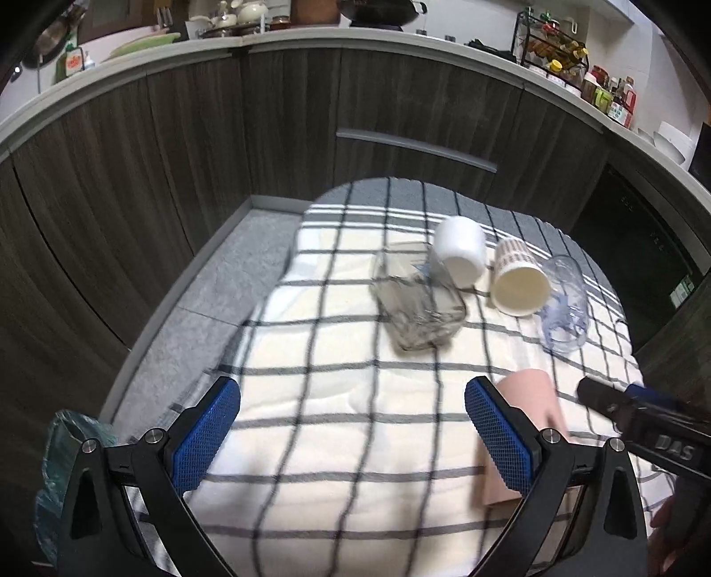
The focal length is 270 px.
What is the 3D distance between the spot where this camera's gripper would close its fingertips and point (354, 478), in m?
0.111

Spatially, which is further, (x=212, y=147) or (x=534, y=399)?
(x=212, y=147)

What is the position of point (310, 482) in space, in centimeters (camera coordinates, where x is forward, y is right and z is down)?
(17.2, -3.2, 13.8)

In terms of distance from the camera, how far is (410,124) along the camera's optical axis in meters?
0.768

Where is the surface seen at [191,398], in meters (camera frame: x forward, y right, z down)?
(0.199, -0.141, 0.085)

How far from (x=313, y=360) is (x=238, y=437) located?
0.097 meters

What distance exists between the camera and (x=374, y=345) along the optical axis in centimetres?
25.5

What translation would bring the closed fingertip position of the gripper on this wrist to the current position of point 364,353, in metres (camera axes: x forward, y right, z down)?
(0.118, 0.012, 0.013)

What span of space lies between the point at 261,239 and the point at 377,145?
0.594 meters

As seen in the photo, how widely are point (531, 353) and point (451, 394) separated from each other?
12.4cm

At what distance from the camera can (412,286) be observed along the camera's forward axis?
0.254 metres

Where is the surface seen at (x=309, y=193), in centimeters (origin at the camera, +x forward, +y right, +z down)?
(107.5, -18.0, -45.5)

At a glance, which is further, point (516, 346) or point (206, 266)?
point (206, 266)

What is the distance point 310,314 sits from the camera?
0.892ft

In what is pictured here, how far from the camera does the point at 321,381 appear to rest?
8.98 inches

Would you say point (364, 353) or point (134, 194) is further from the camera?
point (134, 194)

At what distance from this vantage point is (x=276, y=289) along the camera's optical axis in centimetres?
28.9

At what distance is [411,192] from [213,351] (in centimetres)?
70.6

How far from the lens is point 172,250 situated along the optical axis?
72.3cm

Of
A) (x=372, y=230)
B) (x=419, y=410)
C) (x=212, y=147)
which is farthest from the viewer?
(x=212, y=147)

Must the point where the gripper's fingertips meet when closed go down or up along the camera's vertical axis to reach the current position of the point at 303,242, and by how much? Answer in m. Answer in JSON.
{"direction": "up", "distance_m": 0.111}

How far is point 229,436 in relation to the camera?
187mm

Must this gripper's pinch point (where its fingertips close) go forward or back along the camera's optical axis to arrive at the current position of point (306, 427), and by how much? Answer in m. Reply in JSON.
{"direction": "forward", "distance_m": 0.070}

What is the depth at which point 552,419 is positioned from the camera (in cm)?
14.3

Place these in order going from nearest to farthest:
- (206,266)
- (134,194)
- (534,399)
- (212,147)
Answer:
(534,399) → (134,194) → (212,147) → (206,266)

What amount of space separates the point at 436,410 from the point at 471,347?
83 millimetres

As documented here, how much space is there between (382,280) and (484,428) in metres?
0.217
